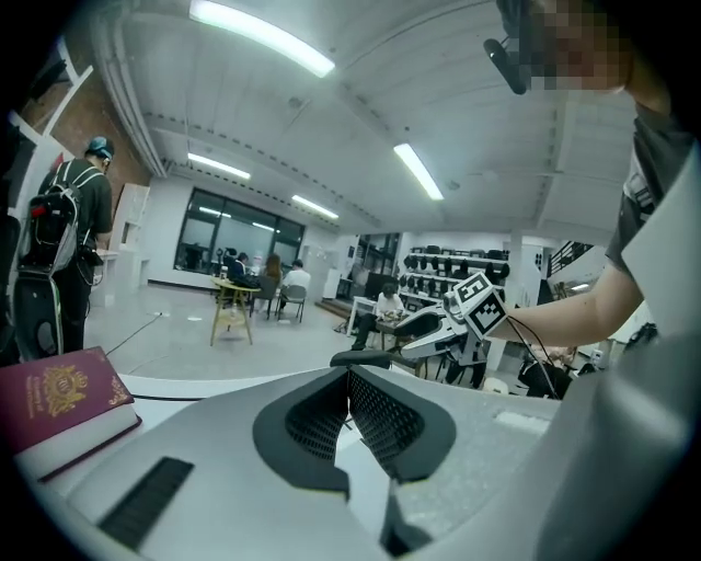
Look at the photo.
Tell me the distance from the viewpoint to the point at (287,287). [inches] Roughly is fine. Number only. 113
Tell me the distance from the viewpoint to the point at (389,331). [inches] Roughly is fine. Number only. 62
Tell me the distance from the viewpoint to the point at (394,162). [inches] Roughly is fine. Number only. 83
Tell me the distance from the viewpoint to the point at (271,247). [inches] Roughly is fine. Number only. 186
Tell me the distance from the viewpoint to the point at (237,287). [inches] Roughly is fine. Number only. 62
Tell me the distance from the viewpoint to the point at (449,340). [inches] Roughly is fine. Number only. 9
